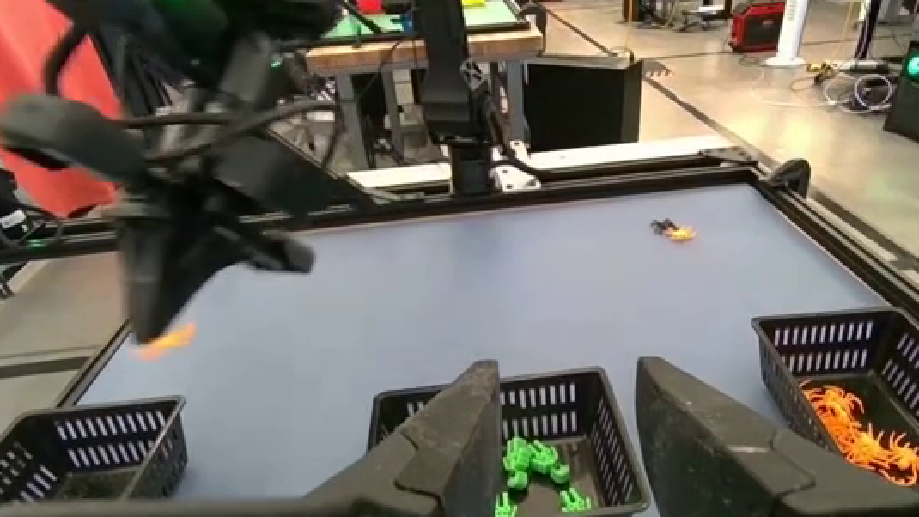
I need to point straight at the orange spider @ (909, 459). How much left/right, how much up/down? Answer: 23.9 centimetres to the right, then 16.2 centimetres down.
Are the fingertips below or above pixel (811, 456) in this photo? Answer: Above.
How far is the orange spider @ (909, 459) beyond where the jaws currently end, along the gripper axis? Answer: 19.4 centimetres.
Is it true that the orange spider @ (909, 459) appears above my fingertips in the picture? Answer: No.
